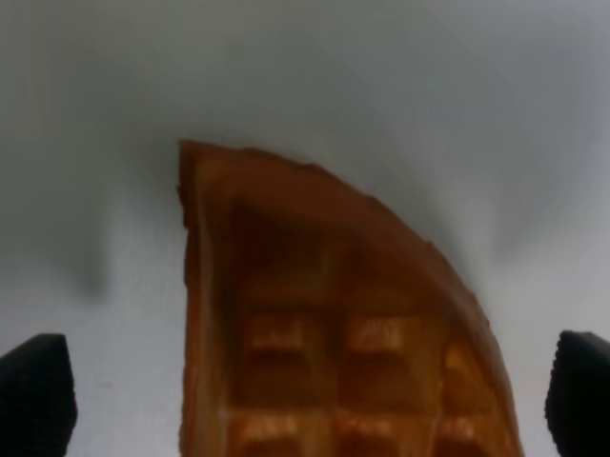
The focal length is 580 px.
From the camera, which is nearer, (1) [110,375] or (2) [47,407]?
(2) [47,407]

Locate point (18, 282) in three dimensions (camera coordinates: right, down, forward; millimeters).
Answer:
(-68, 13, 139)

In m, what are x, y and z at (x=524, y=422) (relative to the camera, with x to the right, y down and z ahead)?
(0.060, 0.054, 0.163)

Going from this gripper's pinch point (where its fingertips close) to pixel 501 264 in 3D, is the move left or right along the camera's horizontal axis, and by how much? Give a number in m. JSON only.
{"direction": "right", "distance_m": 0.048}

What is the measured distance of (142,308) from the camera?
143 mm

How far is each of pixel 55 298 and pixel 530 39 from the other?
0.421ft

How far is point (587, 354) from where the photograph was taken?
0.108m

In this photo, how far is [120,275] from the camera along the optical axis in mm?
141

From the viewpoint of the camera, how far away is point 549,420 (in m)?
0.124

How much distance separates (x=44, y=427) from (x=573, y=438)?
3.90 inches

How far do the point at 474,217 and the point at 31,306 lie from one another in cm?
11.0

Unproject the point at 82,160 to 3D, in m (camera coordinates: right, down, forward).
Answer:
(-0.051, -0.016, 0.134)

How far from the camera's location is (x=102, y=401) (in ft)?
0.485

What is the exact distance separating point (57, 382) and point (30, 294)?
0.125 feet

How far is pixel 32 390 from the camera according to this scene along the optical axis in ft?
0.329

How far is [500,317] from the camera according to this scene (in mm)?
154

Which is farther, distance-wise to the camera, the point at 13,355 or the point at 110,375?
the point at 110,375

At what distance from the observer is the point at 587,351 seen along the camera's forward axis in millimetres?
108

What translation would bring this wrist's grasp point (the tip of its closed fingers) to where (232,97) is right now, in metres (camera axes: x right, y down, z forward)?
(-0.020, -0.060, 0.013)

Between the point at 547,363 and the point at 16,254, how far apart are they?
138 mm

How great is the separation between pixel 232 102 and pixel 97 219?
0.042m

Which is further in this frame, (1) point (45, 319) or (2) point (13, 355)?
(1) point (45, 319)

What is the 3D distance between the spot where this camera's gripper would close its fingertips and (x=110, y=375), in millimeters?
59

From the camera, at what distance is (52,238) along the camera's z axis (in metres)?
0.137
